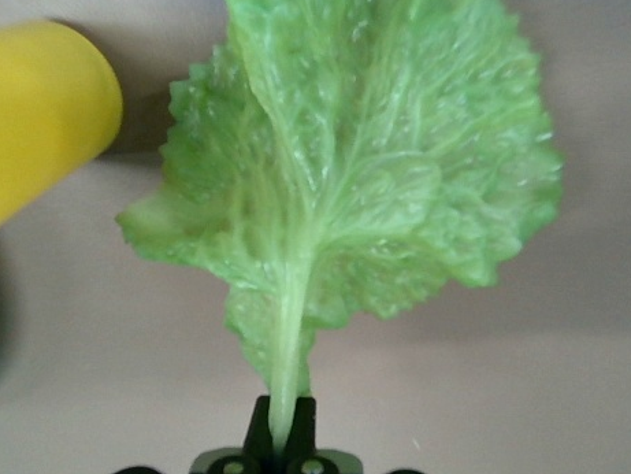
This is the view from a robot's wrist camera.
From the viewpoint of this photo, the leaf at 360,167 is 5.2 inches away.
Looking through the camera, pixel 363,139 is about 5.2 inches away.
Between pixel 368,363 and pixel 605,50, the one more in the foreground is pixel 605,50.
